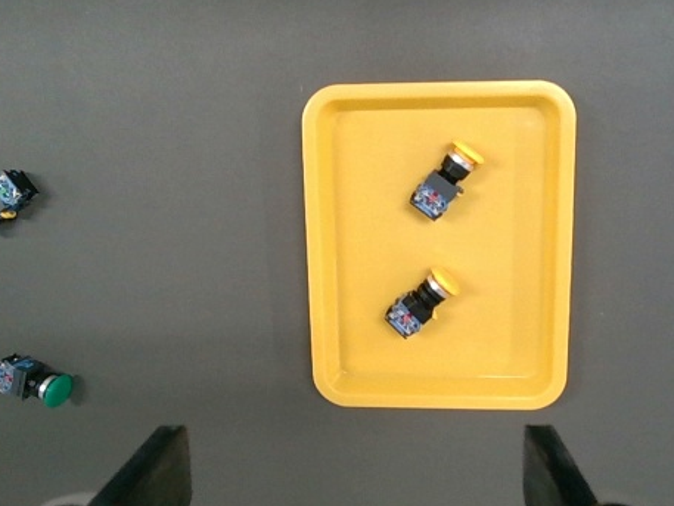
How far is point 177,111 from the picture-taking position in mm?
616

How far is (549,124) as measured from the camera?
1.791ft

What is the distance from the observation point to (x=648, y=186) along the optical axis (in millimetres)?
547

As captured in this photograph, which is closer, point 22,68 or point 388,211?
point 388,211

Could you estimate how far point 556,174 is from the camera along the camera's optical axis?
540mm

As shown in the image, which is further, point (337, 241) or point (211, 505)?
point (211, 505)

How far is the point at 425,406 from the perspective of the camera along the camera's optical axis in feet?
1.96

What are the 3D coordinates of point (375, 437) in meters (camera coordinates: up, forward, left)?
(-0.209, 0.648, -0.044)

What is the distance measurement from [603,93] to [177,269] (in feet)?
1.59

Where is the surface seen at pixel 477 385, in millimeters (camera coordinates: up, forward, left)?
(-142, 603, -150)

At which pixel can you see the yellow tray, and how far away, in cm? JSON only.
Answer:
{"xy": [351, 258], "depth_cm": 61.1}

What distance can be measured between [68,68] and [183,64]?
0.13 metres

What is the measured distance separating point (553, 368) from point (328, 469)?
283 mm

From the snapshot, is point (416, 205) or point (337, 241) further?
point (337, 241)

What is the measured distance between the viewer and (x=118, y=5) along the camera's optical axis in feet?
1.99

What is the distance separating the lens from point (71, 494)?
731 mm

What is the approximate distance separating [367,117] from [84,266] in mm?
363

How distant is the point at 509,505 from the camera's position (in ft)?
2.09
